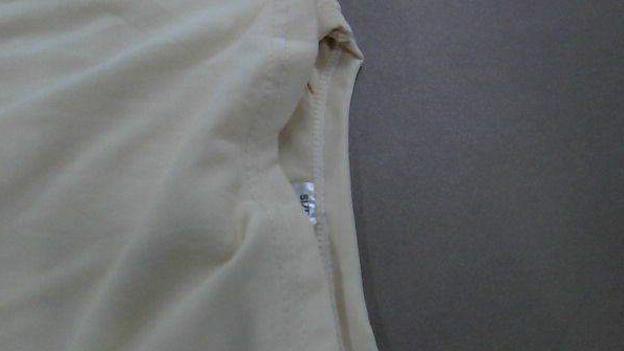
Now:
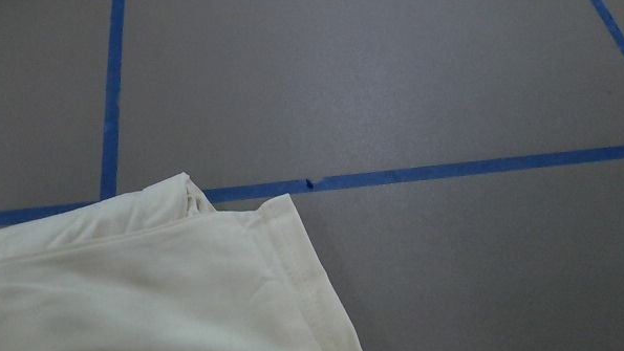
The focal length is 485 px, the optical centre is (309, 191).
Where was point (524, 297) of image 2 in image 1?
[606, 36]
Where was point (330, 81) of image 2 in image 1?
out of view
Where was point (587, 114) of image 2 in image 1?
out of view
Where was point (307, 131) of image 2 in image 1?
out of view
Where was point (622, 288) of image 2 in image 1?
out of view
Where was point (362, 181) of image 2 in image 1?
out of view
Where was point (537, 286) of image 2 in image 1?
[622, 24]
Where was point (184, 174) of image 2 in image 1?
out of view
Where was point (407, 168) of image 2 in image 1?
out of view
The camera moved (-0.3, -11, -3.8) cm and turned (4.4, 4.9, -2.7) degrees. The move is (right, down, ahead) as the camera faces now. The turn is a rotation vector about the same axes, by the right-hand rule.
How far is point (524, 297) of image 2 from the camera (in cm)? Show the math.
Same point in image 1: (606, 36)
Lens distortion: small
Without the rotation = (606, 36) rotated by (-4.4, -4.9, 2.7) degrees = (552, 94)
Shift in y = 94 - 297 = -203 px
Pixels from centre = 94 - 191 = -97 px
Depth = (focal length * move down - pixels from centre * move ahead) / shift = (485 * (-11) - (-97) * (-3.8)) / (-203) = (-5335 - 368.6) / (-203) = -5703.6 / (-203) = 28.1 cm
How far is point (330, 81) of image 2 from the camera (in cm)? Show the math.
Same point in image 1: out of view, so can't triangulate
Depth by eye ~ 35.6 cm
